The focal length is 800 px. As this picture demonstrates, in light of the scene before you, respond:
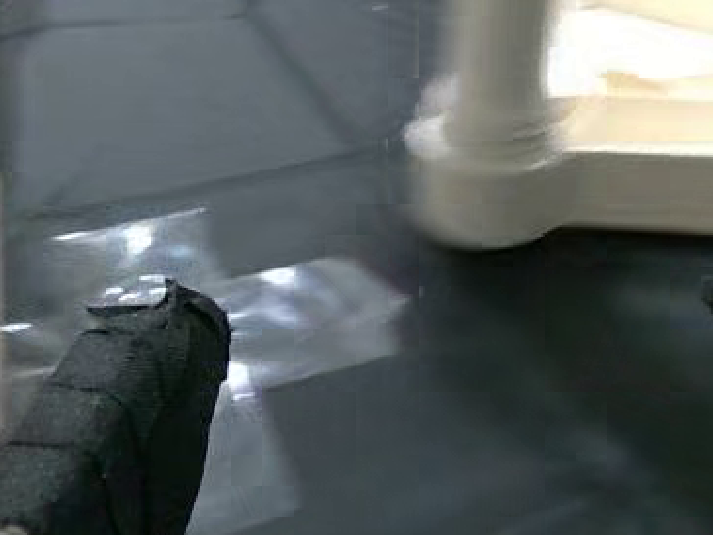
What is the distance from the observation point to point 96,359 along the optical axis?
0.260ft

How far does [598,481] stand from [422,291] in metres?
0.095

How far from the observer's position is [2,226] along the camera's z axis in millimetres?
321

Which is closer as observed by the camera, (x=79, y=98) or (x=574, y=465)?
(x=574, y=465)

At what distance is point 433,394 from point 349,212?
0.104m

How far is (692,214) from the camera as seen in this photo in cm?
29.6

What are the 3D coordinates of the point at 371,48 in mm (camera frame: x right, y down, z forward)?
(9, -125, 454)

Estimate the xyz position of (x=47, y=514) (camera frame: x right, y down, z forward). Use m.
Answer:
(-0.023, 0.019, 0.063)

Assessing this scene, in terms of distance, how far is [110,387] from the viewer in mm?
76

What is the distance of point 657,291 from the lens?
278 mm

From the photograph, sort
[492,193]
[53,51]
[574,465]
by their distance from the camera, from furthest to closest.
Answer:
[53,51] > [492,193] > [574,465]

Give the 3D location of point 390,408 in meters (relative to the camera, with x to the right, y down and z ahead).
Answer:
(0.010, 0.042, 0.240)

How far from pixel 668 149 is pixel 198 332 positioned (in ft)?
0.773

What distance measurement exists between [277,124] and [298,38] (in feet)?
0.346

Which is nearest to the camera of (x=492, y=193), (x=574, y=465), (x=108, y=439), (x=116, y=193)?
(x=108, y=439)

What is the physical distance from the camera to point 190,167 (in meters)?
0.352

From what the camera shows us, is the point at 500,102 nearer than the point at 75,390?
No

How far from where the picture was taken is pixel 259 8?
0.503 metres

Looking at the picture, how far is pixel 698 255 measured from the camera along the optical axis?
293 mm

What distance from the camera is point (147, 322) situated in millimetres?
87

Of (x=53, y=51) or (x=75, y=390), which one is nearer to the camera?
(x=75, y=390)

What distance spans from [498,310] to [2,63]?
314 millimetres

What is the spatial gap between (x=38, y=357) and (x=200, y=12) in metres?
0.299
